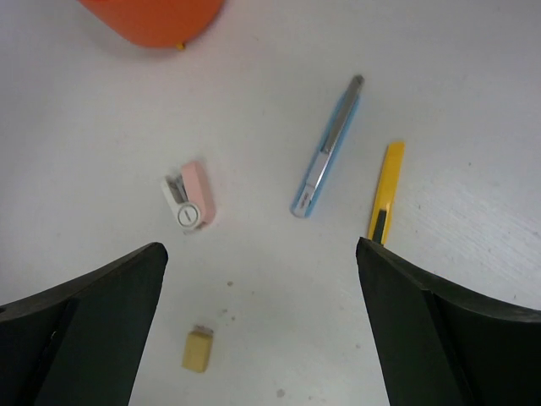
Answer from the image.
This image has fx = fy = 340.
From where the camera is, is pixel [33, 88] the more distant one compared to pixel [197, 131]? yes
Compared to pixel [522, 292], how much farther from the lens is pixel [161, 295]? Give it in centimeters. Round it. Spell it out. eight centimetres
How much distance separates the camera from pixel [249, 183]? Give it in centimeters. Round it. Spell it out. thirty-three centimetres
From this vantage point, how far off is pixel [339, 298]? Give it in centimeters. Round it. Spell it out. thirty centimetres
is pixel [423, 179] closer than 22 centimetres to the camera no
Any idea how far pixel [197, 131] is from pixel [522, 292]? Give it in centimeters. Round it. Spell it out. thirty-three centimetres
